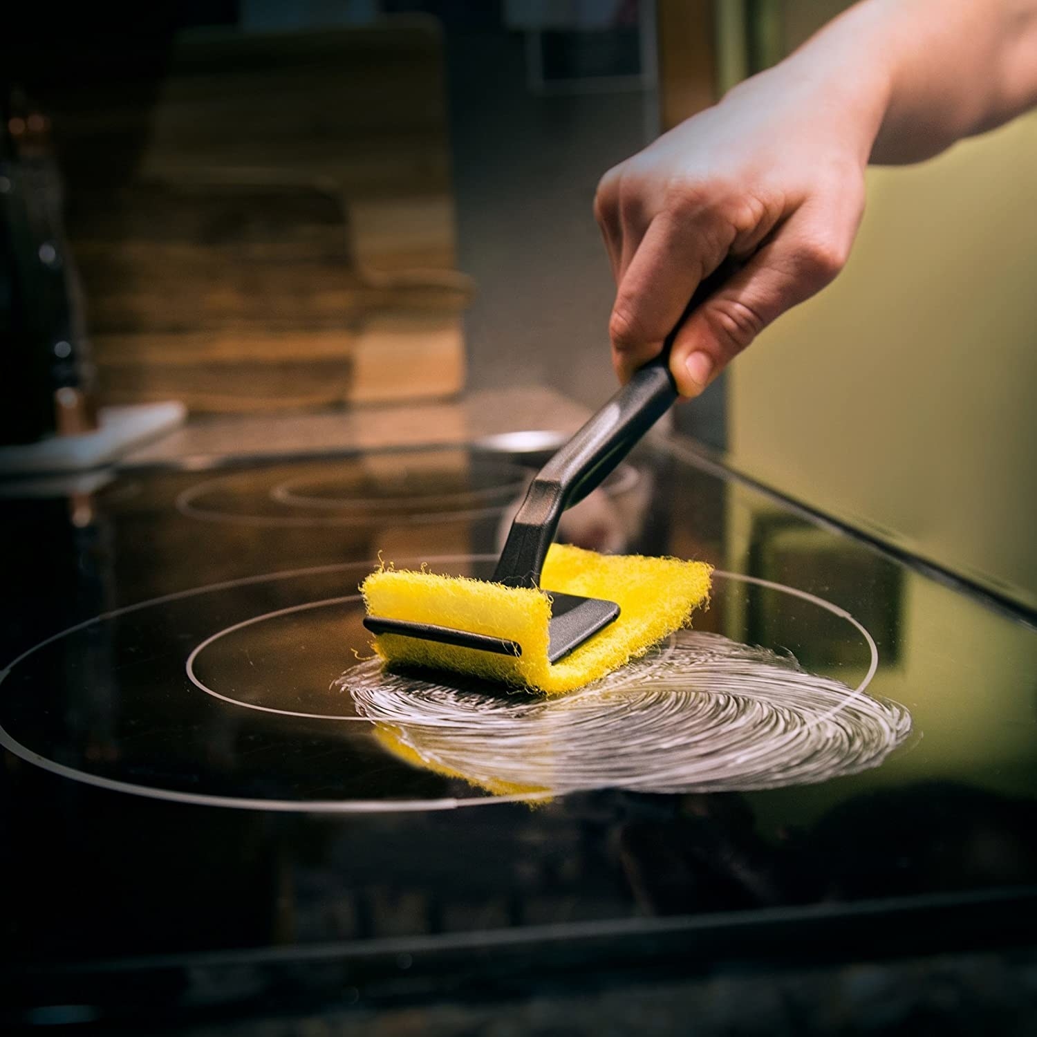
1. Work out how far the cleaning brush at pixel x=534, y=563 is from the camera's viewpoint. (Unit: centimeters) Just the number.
45.5
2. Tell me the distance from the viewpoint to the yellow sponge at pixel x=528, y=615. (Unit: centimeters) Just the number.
40.4
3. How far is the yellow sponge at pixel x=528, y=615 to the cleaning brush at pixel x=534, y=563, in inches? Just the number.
2.1
